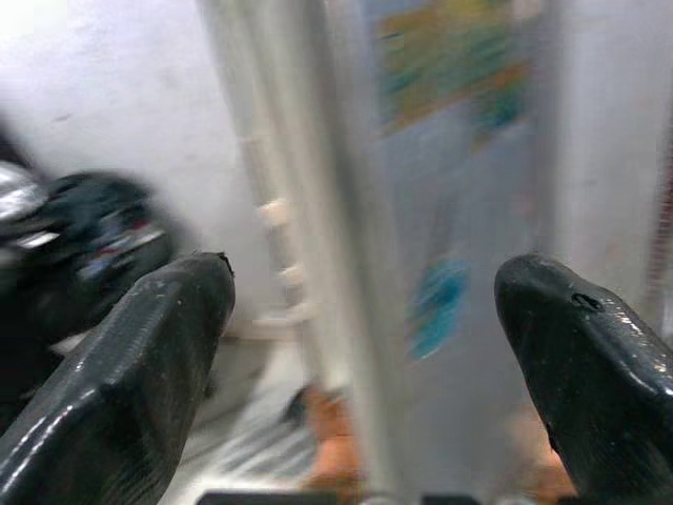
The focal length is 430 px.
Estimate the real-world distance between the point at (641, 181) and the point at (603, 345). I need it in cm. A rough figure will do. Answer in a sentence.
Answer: Going straight from the point at (641, 181) to the point at (603, 345) covers 103 centimeters.
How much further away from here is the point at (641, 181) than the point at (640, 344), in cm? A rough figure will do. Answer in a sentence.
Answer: Relative to the camera, the point at (641, 181) is deeper than the point at (640, 344) by 82 centimeters.
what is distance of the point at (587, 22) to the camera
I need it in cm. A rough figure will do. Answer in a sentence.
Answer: Along the camera's viewing axis, the point at (587, 22) is 82 centimeters out.
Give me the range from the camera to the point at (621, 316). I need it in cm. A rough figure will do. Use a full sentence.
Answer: The distance between the camera and the point at (621, 316) comes out to 7 centimeters.
